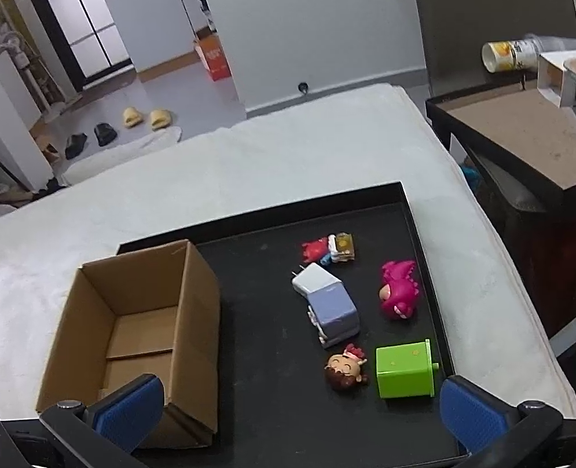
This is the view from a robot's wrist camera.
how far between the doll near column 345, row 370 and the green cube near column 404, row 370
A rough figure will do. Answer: approx. 0.06 metres
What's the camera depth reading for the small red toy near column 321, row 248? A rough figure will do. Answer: approx. 0.50 metres
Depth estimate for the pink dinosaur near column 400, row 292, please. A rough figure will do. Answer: approx. 0.42 metres
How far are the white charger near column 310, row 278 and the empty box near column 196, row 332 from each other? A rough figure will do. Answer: approx. 0.14 metres
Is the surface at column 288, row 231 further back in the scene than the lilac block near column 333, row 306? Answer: yep
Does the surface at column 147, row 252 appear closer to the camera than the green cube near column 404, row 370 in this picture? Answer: nope
